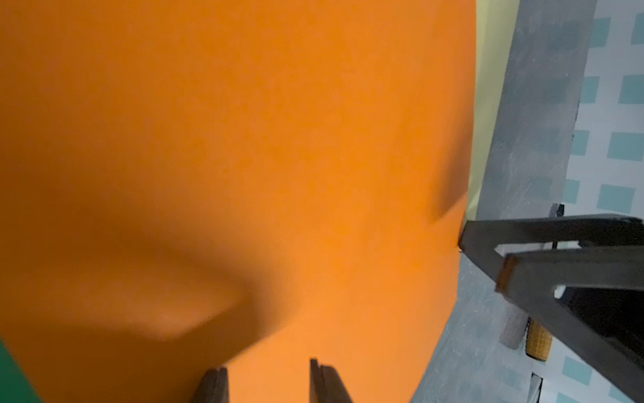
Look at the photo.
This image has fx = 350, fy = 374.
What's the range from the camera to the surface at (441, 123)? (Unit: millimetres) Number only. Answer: 162
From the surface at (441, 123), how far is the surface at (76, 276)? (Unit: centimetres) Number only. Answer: 14.7
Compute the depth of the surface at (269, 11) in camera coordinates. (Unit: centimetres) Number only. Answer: 8.1
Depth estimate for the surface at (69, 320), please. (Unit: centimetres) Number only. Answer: 6.2
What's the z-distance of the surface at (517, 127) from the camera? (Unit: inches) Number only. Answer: 10.5
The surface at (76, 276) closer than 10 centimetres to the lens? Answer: yes
